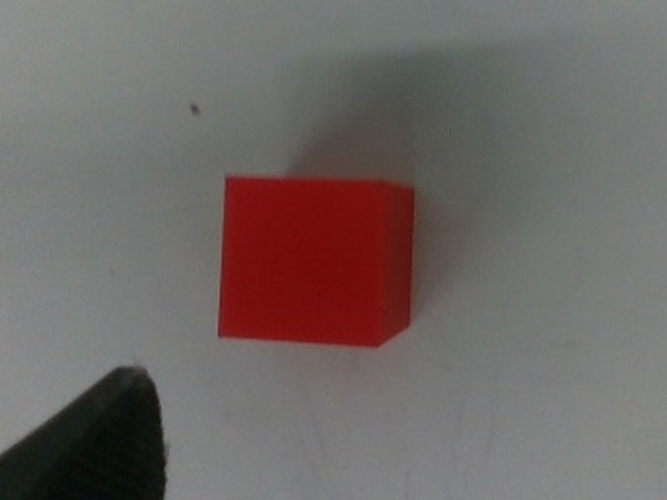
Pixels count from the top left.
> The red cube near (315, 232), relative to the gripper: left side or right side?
left
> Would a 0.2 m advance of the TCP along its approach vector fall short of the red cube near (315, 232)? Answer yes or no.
no
